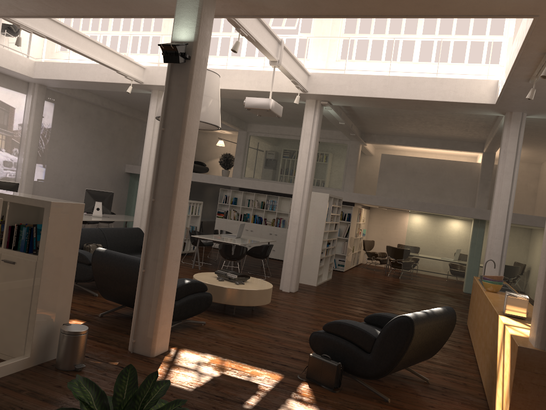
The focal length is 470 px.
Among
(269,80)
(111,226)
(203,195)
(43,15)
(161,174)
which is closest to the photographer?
(161,174)

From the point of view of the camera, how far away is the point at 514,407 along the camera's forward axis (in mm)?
4750

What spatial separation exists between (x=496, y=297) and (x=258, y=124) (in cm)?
1325

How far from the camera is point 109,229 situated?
1095 centimetres

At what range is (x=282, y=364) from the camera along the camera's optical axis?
670cm

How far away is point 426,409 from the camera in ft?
19.0

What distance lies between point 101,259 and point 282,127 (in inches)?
504

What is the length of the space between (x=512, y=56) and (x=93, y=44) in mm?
8997

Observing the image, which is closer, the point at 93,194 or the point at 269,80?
the point at 269,80

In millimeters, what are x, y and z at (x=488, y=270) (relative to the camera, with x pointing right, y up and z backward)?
(4870, -1479, -10704)

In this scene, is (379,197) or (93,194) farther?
(379,197)

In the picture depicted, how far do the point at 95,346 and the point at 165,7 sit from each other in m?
5.09

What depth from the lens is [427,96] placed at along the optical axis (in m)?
10.6

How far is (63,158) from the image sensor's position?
56.8 feet

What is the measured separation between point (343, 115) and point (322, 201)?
9.79 feet

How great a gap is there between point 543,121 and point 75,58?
14.1 m

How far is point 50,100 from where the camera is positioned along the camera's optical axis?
53.8ft

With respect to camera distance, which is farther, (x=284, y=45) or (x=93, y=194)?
(x=93, y=194)

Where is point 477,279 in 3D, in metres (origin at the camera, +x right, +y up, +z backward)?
(4.58, -1.67, -10.59)

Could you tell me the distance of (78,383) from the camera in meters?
3.34

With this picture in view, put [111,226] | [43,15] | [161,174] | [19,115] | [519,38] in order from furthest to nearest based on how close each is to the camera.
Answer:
1. [111,226]
2. [19,115]
3. [43,15]
4. [519,38]
5. [161,174]

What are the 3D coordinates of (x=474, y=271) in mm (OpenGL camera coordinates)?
(6889, -2272, -16183)

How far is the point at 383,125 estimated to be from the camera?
16.0 m
